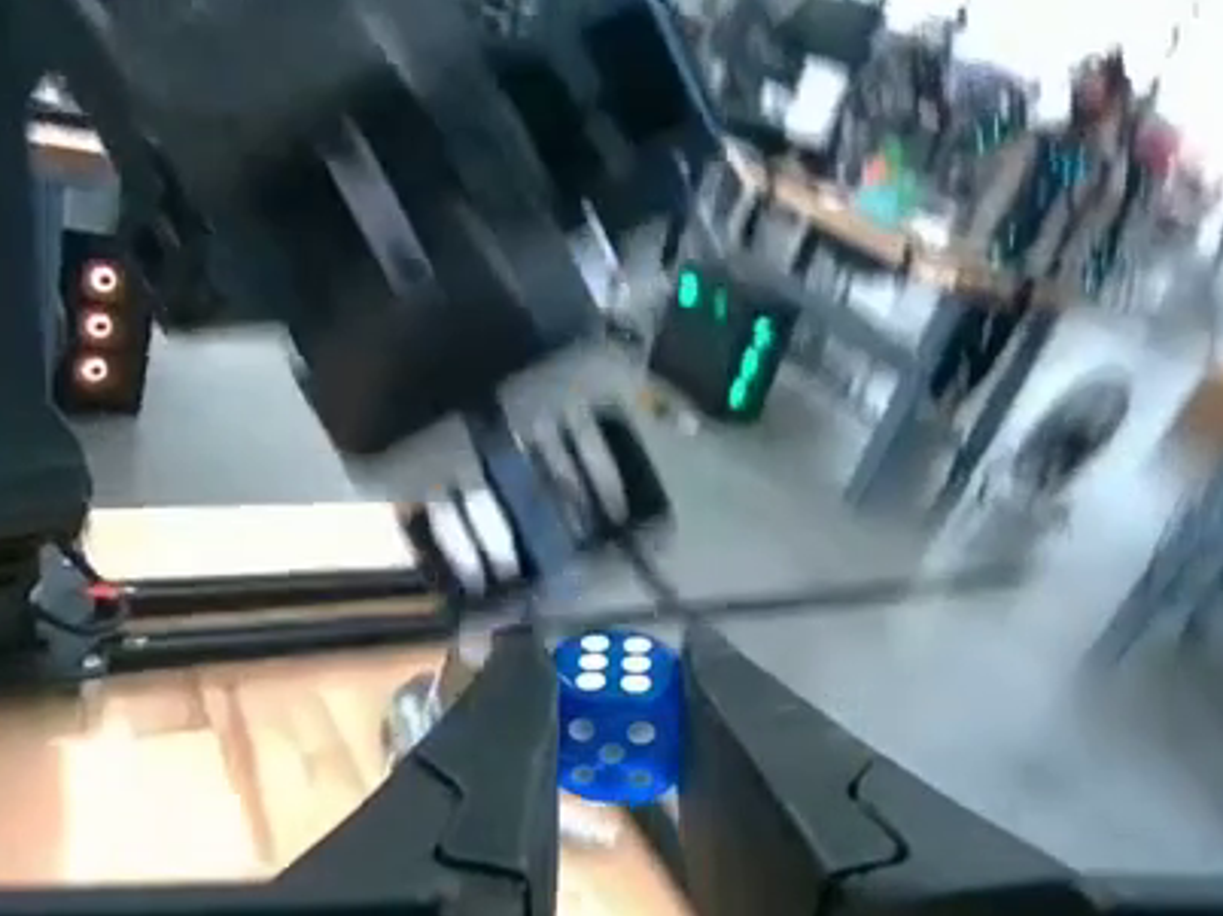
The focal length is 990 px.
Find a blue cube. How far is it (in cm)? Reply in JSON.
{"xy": [616, 664], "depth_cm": 9.9}
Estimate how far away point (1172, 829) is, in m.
2.42
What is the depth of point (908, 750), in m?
2.39
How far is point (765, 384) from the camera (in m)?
3.80
